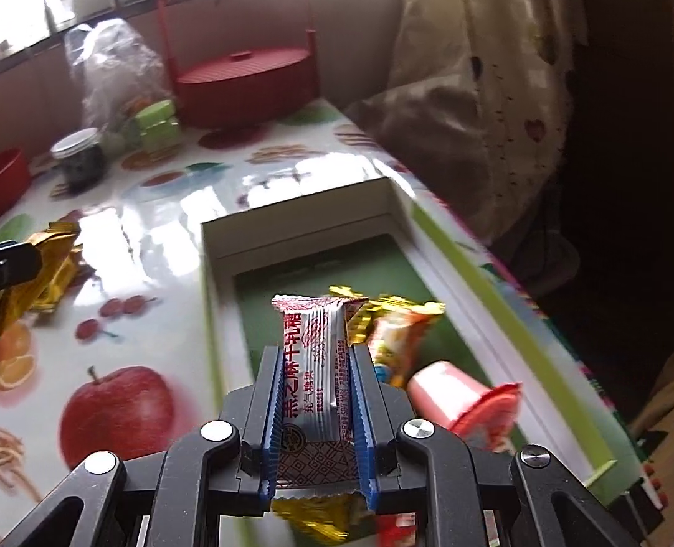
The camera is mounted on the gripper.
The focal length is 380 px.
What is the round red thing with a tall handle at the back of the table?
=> It looks like a red lidded basket.
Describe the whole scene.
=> A table with a shiny fruit-patterned cover holds an open box with a green bottom and several wrapped snacks. A black gripper is in the foreground, and a red lidded basket, a clear plastic bag and a small jar sit toward the back. A pale patterned cloth hangs beside the table.
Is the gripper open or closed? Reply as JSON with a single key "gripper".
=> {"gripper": "closed"}
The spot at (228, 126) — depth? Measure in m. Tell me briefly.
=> Approximately 0.492 m.
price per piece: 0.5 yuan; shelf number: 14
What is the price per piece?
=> 0.5 yuan
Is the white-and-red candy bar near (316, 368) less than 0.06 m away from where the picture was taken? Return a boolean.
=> False
